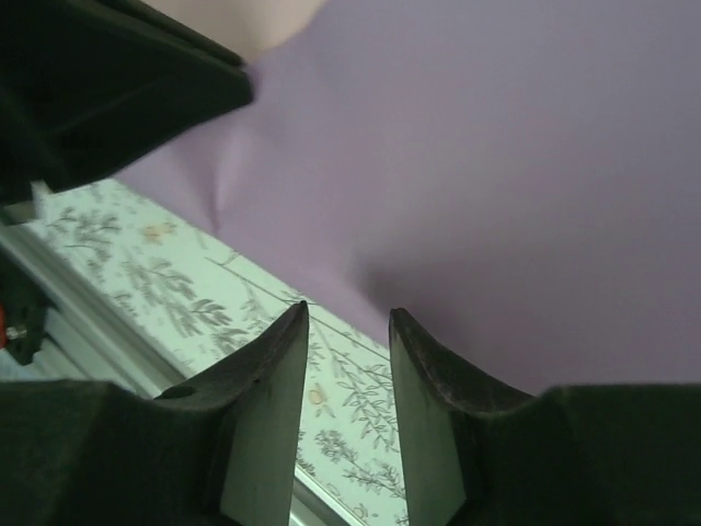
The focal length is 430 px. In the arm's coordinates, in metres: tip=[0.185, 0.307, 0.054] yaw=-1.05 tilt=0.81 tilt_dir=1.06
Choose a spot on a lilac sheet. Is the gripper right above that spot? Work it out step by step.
Lilac sheet: at (480, 164)
Going straight down, the gripper lands at: (393, 290)
Error right in the image: about 0.033 m
Error up in the image: about 0.052 m
Image right, in the arm's axes = (cos(yaw), sin(yaw)) = (cos(-1.05), sin(-1.05)) = (0.498, -0.867)
Image up, in the arm's axes = (-sin(yaw), cos(yaw)) = (0.867, 0.498)
Move = error right * image right + error up * image up = 0.033 * (0.498, -0.867) + 0.052 * (0.867, 0.498) = (0.062, -0.003) m
Target = tip + move = (0.185, 0.307) + (0.062, -0.003) = (0.247, 0.304) m
Distance to move = sqrt(0.062^2 + (-0.003)^2) = 0.062 m
Lined up (within 0.02 m)? 0.062 >= 0.02, so no
